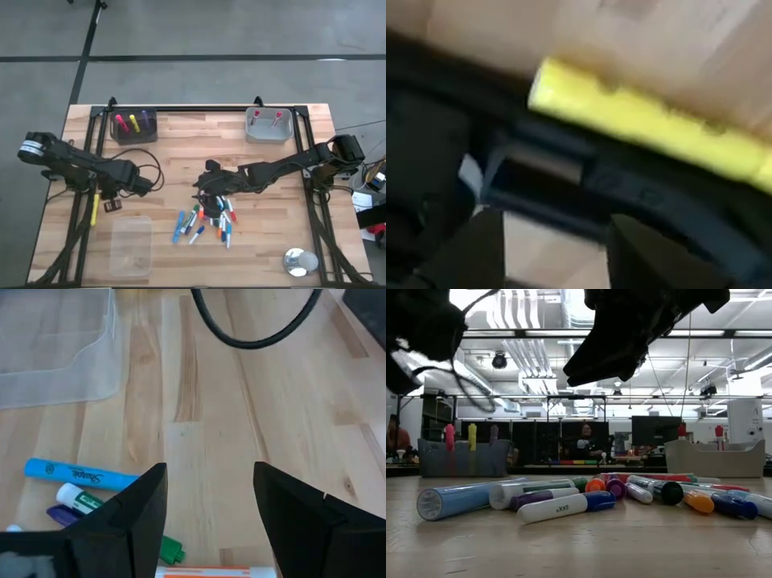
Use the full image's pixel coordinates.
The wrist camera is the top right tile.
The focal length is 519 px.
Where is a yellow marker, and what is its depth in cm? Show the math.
Location: (677, 128)
Opposite edges: (671, 155), (686, 111)
Size in pixels = √((686 − 671)² + (155 − 111)²) = 46 px
Real size ≈ 1.8 cm
Depth = focal length × real size / size in pixels = 519 × 1.8 / 46 = 20.3 cm
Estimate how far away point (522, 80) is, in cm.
20.7
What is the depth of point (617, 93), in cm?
19.5
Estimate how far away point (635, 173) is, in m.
0.202
